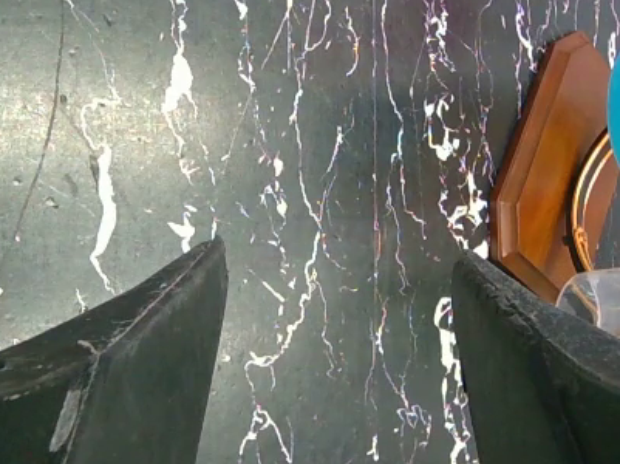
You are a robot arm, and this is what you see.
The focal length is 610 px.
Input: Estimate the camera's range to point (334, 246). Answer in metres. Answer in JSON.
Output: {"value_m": 0.349}
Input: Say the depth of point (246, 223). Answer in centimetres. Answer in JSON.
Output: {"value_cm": 31.3}
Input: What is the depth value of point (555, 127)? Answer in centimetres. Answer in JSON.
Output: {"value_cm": 45.0}
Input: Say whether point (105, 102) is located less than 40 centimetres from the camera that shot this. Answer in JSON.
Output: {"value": true}
